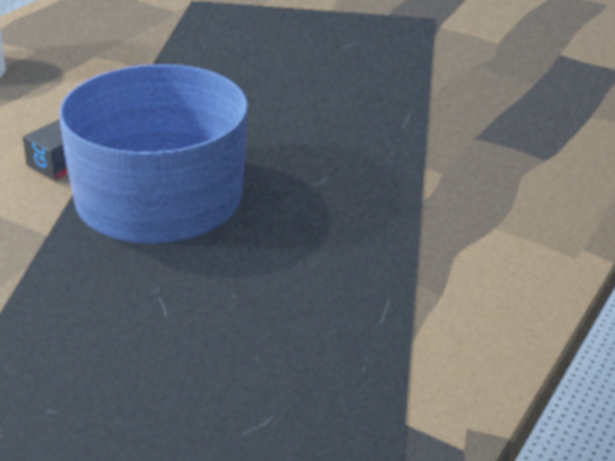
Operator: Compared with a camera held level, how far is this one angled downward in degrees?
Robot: 35
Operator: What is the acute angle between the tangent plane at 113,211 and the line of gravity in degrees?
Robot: 4
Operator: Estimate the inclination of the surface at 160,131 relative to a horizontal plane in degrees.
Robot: 86
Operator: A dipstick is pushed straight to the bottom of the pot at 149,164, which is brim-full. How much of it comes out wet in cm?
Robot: 6.6
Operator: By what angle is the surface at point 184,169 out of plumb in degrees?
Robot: 2
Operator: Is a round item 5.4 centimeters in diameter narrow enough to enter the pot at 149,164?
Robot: yes
